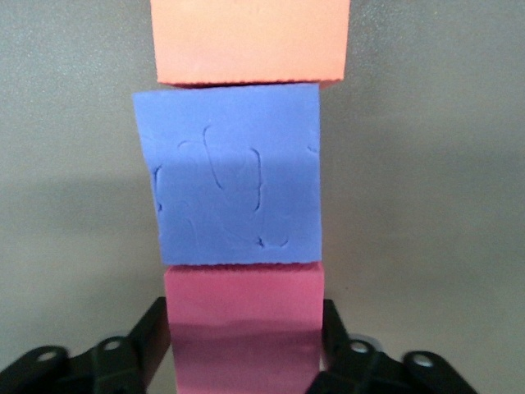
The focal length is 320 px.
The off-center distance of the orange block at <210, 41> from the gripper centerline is 0.7 cm left.
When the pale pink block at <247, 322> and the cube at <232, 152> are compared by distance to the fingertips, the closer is the pale pink block.
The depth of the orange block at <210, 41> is 10.3 cm.
